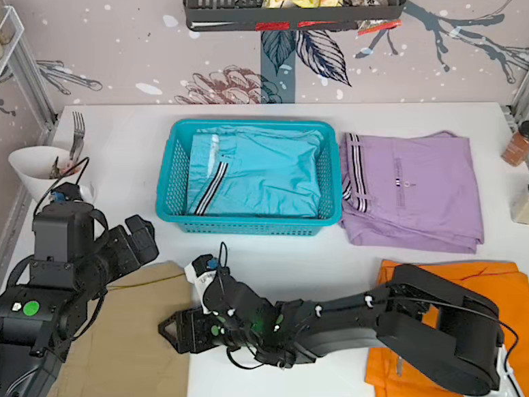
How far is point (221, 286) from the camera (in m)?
0.720
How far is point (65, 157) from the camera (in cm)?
102.3
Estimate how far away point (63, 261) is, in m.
0.541
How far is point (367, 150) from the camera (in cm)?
112.6
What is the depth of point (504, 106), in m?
1.252
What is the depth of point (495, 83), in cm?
123.0
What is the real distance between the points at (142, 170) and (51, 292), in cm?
60.5
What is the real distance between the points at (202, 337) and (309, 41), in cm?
69.6
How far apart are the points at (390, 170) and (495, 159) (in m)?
0.255
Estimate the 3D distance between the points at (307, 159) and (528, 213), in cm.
45.4
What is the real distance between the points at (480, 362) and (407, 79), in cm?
83.8
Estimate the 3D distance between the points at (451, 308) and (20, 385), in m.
0.438
